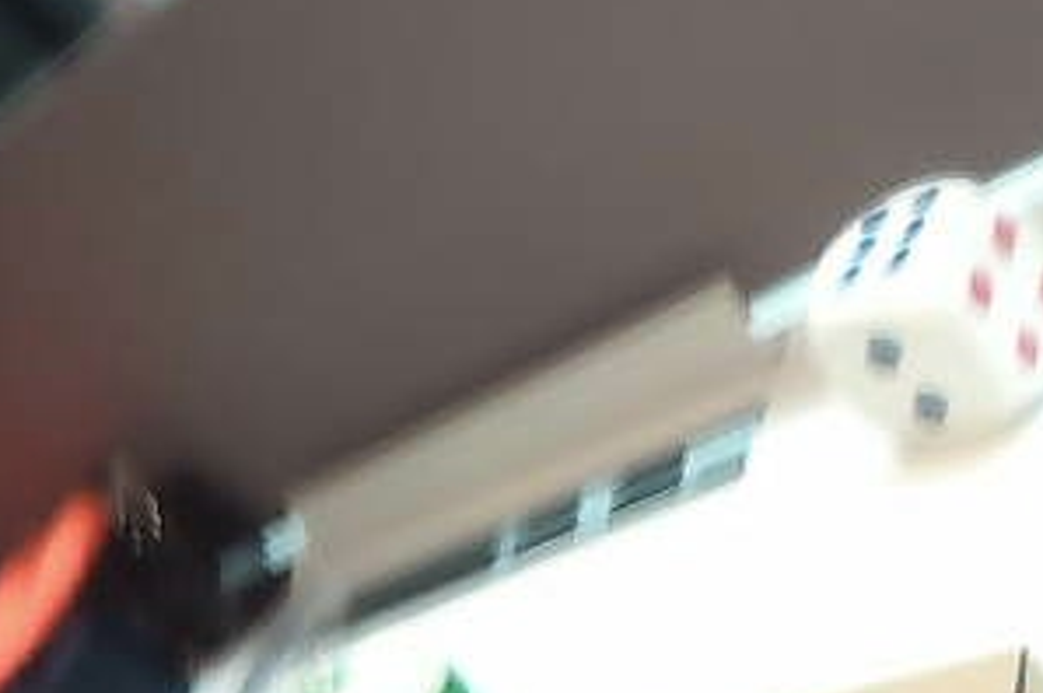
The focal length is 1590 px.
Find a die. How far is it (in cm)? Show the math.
Position in the image: (939, 320)
Opposite edges: (845, 389), (1042, 232)
Size in the image = √((1042 − 845)² + (389 − 232)²) = 252 px
Physical size ≈ 10.5 cm
Depth = focal length × physical size ÷ size in the image = 1590 × 10.5 ÷ 252 = 66.2 cm
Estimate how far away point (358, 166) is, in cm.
88.4
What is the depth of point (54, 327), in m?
1.03
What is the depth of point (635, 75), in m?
0.80
